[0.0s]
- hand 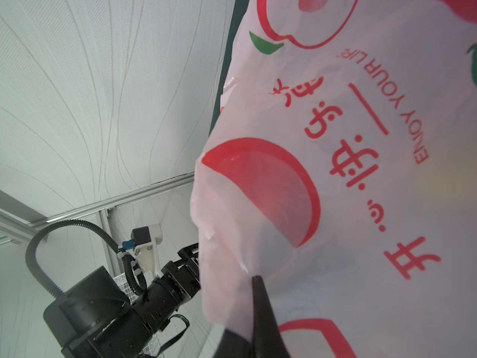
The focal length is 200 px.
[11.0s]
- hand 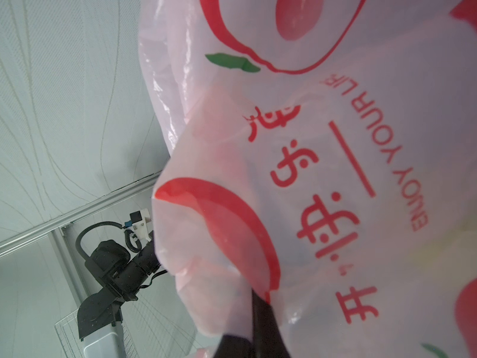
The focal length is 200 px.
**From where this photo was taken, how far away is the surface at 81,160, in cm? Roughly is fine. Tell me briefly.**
Approximately 54 centimeters.

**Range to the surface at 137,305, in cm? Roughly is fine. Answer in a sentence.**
Its depth is about 69 centimeters.

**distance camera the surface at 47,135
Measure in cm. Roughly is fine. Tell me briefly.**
Around 43 centimeters.

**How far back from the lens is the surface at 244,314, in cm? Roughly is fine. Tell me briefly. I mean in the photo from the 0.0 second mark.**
7 centimeters from the camera.

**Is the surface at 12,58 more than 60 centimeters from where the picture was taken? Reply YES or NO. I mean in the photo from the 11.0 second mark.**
NO.

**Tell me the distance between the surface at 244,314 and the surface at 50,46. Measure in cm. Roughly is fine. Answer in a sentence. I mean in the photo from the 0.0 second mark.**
It's about 47 centimeters.

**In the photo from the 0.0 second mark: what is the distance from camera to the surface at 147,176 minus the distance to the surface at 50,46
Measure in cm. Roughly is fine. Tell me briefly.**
45 centimeters farther.

